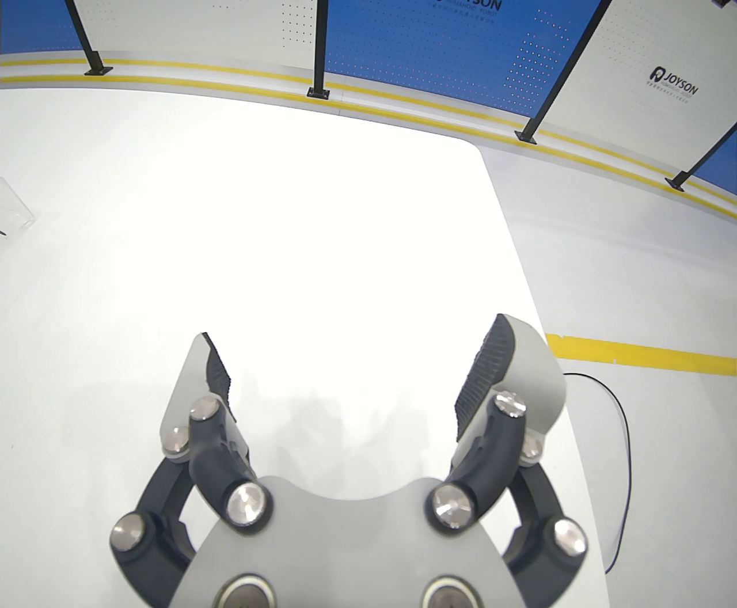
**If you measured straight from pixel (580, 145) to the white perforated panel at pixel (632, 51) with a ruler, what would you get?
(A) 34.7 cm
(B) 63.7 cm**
(B) 63.7 cm

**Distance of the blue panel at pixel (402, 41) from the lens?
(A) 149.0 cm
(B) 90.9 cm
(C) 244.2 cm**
(A) 149.0 cm

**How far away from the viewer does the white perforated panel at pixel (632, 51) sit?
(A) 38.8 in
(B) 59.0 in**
(B) 59.0 in

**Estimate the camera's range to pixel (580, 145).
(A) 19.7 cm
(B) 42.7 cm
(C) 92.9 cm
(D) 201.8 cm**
(D) 201.8 cm

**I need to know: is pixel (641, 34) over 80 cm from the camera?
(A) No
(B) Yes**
(B) Yes

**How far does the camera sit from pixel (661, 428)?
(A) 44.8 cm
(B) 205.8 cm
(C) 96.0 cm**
(C) 96.0 cm

